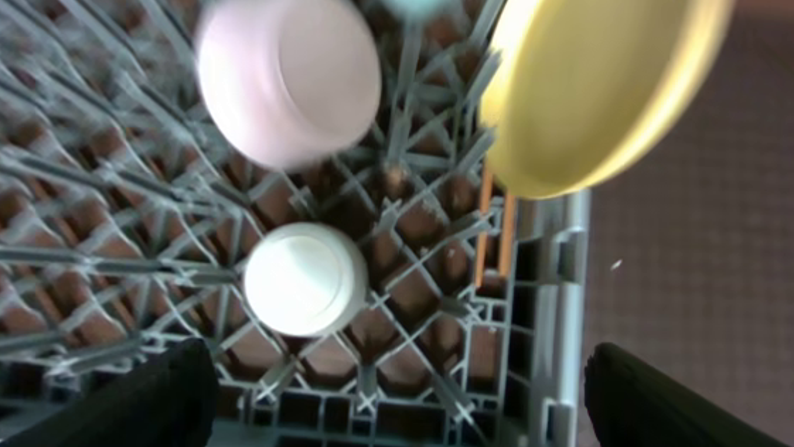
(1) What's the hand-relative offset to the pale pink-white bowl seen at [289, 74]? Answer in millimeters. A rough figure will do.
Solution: left: 61 millimeters, then up: 24 millimeters, then forward: 187 millimeters
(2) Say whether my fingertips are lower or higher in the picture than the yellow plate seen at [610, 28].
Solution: lower
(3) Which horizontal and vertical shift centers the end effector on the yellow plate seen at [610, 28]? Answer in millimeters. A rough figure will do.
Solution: right: 121 millimeters, then up: 45 millimeters
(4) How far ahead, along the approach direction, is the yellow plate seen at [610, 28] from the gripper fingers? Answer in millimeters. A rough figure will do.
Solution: approximately 210 millimeters
